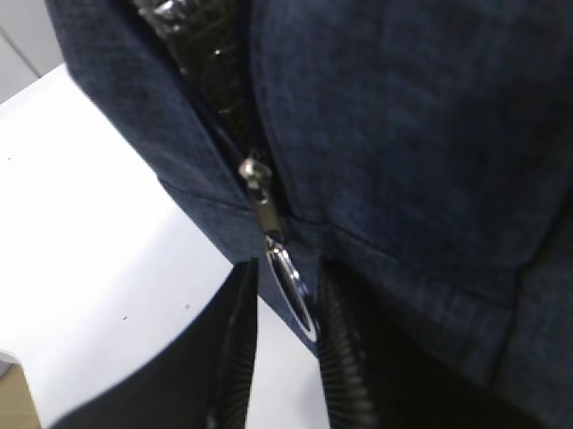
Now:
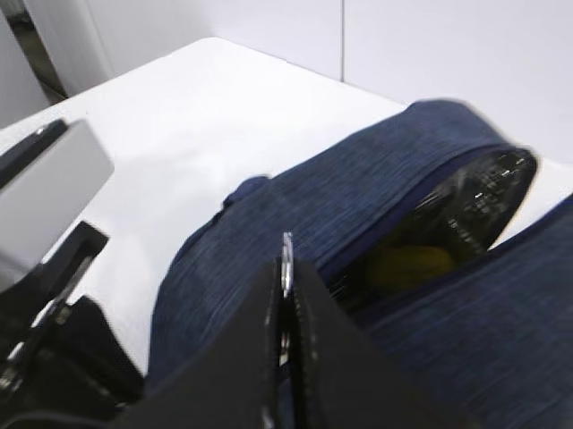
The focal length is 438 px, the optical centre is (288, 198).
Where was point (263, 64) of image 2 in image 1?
out of view
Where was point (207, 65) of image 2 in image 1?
out of view
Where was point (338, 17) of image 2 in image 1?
out of view
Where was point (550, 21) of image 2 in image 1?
out of view
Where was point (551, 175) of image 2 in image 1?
out of view
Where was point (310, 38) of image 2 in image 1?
out of view
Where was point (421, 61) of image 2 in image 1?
out of view
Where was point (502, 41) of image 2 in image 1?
out of view
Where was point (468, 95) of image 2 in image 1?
out of view
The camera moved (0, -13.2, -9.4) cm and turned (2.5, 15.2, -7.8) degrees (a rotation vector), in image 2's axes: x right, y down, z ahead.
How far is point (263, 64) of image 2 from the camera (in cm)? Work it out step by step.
In image 1: out of view, so can't triangulate
Estimated depth ≈ 73.1 cm
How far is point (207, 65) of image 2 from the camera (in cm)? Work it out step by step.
In image 1: out of view, so can't triangulate
Estimated depth ≈ 74.5 cm
